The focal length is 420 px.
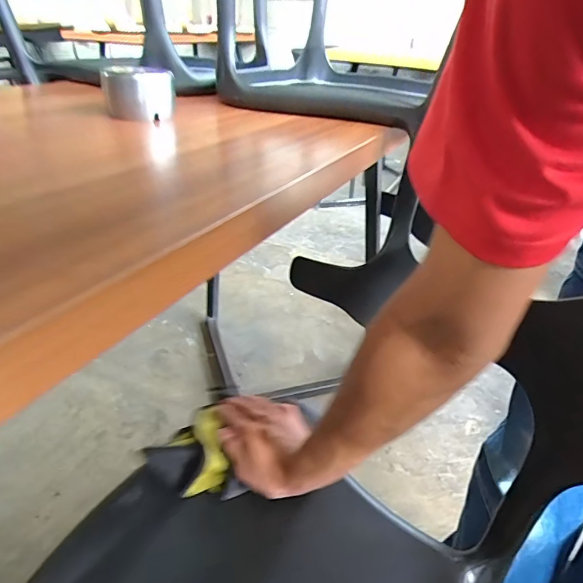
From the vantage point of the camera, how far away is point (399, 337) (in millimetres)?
284

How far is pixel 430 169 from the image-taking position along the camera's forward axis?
0.217 m

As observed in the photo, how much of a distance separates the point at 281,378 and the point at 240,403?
2.324ft

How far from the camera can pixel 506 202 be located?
18.5 centimetres

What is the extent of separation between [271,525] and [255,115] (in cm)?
50.1

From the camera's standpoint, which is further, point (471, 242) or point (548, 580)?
point (548, 580)

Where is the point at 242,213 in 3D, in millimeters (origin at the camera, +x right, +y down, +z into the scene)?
(-33, -52, 283)

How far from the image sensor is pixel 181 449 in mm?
462

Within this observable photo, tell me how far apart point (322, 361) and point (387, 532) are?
2.754ft

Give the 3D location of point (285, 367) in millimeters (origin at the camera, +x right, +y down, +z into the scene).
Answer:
(-19, 225, 1250)

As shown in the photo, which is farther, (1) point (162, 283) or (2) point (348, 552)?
(2) point (348, 552)

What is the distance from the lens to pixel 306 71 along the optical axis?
83.0cm

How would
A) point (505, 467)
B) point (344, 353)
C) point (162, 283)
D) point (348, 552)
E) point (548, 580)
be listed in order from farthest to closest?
point (344, 353) → point (548, 580) → point (505, 467) → point (348, 552) → point (162, 283)

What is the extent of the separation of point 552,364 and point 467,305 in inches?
6.81

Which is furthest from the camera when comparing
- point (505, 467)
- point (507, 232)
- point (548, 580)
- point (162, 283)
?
point (548, 580)

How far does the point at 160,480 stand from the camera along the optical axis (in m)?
0.449

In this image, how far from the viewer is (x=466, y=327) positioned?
24.5cm

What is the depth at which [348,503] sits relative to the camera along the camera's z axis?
0.450 metres

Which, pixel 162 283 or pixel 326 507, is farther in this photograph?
pixel 326 507

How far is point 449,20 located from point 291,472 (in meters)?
2.517

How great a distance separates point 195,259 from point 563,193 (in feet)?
0.606

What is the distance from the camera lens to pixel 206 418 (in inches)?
20.39

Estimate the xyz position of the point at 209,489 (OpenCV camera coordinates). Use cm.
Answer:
(-8.6, 20.9, 44.7)
